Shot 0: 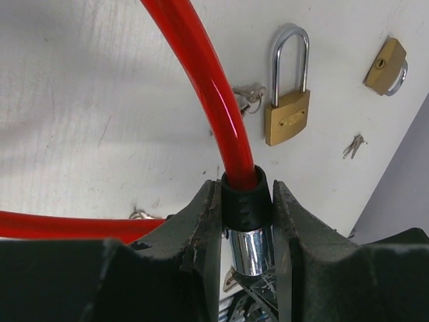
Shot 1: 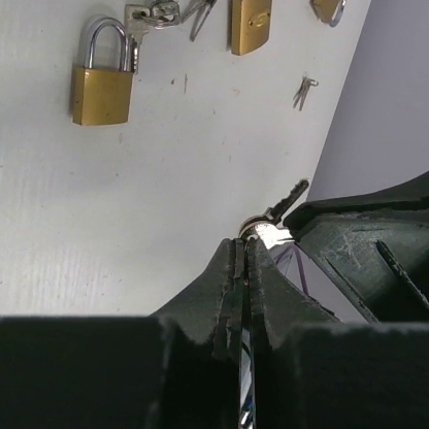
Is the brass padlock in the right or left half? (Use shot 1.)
left
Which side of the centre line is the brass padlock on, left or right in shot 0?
right
